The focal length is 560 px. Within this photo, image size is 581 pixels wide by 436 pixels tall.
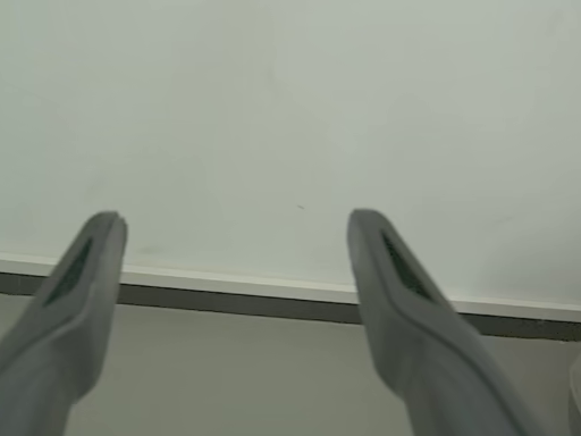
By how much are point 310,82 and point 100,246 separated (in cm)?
60.6

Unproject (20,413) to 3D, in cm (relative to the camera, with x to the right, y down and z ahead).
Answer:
(-3.3, 2.4, 6.6)

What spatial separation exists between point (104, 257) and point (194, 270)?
0.718 meters

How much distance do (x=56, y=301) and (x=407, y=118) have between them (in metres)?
0.674

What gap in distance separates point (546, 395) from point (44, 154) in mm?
769

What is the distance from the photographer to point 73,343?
0.079 meters

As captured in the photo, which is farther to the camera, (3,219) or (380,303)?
(3,219)

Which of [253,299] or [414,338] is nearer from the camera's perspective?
[414,338]

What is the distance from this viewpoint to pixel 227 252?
0.790 m

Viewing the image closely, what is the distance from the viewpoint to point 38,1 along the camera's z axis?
573 mm

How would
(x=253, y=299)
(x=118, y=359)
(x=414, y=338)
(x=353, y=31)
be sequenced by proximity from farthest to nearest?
(x=253, y=299)
(x=118, y=359)
(x=353, y=31)
(x=414, y=338)

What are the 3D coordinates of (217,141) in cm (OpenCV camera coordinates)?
(-9.2, -9.8, 69.4)

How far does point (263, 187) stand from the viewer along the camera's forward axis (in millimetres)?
740

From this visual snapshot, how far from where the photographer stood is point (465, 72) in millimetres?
693

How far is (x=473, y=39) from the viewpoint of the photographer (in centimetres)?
67.2

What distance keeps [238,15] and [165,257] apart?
352 mm

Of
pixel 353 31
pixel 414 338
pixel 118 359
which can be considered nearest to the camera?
pixel 414 338

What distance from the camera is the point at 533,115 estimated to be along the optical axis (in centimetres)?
73.8

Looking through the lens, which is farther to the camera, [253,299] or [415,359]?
[253,299]

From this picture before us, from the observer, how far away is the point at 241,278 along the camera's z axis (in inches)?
31.91

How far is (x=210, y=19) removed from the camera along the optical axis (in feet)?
2.012

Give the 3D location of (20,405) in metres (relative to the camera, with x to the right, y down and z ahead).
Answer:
(-0.034, 0.024, 0.067)

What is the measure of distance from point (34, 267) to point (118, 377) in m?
0.196
